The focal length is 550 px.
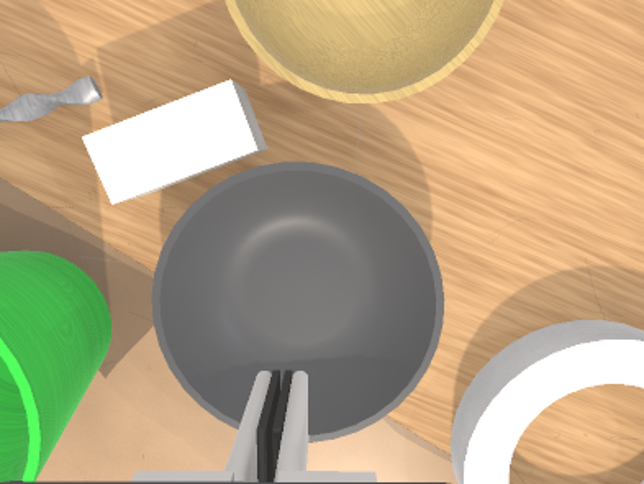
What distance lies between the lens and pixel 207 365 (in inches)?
8.46

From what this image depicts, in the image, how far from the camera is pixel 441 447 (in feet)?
0.787

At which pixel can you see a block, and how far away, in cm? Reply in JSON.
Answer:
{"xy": [176, 141], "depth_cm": 18.8}

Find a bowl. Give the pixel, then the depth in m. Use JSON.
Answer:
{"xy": [299, 294], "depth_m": 0.224}

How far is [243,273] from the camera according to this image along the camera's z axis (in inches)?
8.77

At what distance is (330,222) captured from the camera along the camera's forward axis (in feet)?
0.712

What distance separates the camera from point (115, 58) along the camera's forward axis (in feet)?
0.701

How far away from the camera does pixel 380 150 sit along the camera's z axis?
21.8 centimetres

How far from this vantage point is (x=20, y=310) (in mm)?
160
